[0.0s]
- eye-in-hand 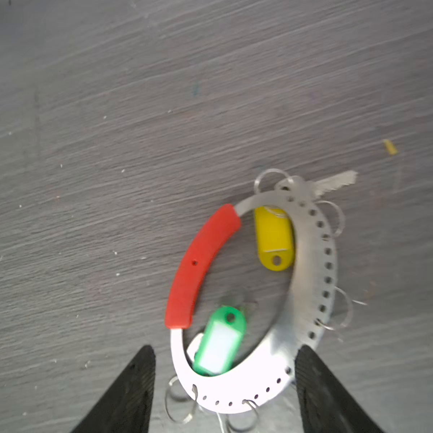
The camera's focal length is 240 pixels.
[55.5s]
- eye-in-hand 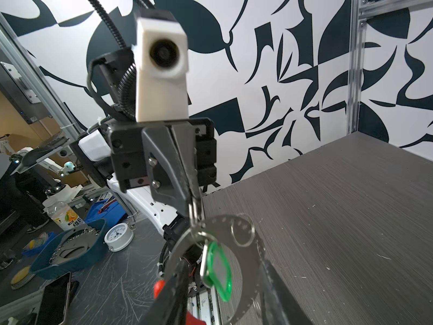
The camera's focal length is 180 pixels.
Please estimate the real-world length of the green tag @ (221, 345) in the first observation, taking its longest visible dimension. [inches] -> Roughly 1.7in at its longest.
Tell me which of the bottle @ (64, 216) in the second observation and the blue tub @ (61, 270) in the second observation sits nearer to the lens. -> Should be the blue tub.
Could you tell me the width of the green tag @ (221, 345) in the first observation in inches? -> 0.9in
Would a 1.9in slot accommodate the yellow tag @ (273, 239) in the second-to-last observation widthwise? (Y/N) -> Y
